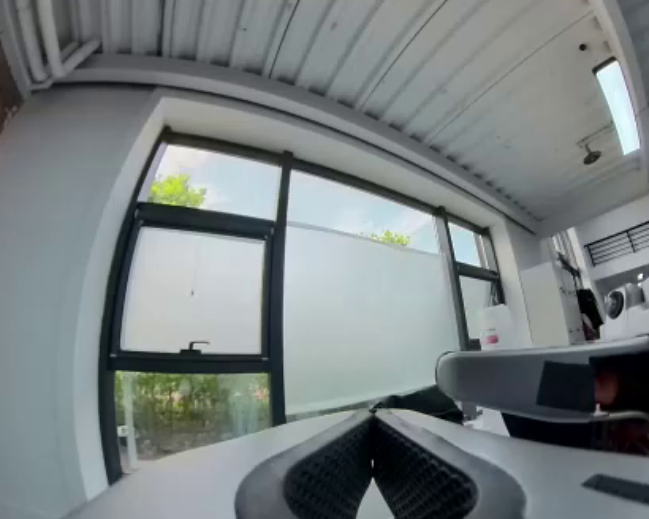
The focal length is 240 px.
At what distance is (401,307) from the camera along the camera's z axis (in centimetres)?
182.1

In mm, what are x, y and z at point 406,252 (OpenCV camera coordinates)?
(730, -75, 2068)

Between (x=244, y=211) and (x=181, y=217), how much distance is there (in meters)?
0.410

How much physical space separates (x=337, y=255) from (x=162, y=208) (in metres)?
1.191

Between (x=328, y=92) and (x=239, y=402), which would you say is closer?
(x=239, y=402)

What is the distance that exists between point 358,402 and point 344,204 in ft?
5.073

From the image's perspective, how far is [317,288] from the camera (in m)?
1.606

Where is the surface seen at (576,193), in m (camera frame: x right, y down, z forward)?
(3.530, -1.107, 2.252)

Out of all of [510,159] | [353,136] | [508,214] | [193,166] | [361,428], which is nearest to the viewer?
[361,428]

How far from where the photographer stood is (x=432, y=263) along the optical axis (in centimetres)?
217.8

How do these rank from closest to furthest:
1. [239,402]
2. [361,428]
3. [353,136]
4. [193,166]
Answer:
[361,428], [239,402], [193,166], [353,136]

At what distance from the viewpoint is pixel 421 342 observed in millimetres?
1776

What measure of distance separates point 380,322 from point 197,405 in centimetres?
131.5

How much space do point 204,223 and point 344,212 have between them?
1.058m

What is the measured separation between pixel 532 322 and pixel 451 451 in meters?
3.053

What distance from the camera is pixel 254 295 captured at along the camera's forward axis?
4.665 feet

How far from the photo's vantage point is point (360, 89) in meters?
1.633

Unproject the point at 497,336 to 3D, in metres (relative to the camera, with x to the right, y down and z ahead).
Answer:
(1.160, 0.504, 1.281)

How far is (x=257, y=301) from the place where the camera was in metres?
1.413

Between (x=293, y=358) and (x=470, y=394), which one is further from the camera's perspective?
(x=293, y=358)

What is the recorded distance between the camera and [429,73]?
56.13 inches

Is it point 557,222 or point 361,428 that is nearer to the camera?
point 361,428

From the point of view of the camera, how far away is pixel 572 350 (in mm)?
61
